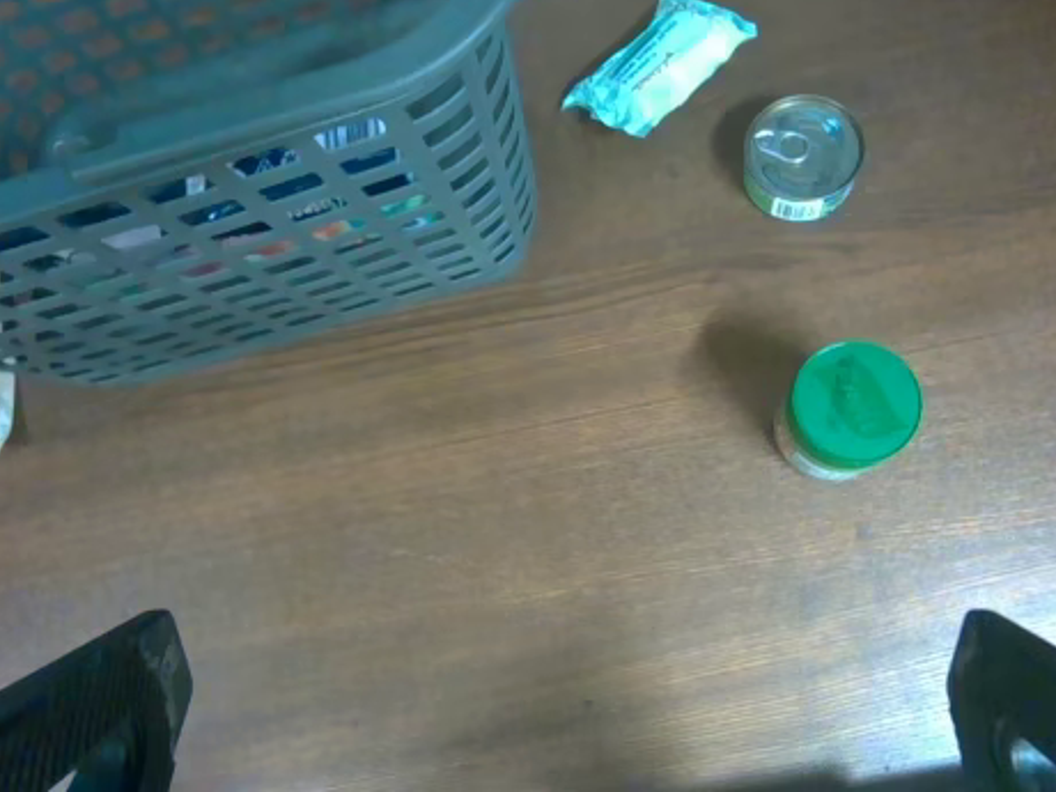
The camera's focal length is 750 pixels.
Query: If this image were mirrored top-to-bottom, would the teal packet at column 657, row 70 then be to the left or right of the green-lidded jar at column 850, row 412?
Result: left
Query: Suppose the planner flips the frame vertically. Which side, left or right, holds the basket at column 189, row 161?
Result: left
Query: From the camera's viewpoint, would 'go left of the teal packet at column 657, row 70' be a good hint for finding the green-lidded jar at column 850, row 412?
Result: no
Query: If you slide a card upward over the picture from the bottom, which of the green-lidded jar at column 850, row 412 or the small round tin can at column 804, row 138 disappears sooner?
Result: the green-lidded jar
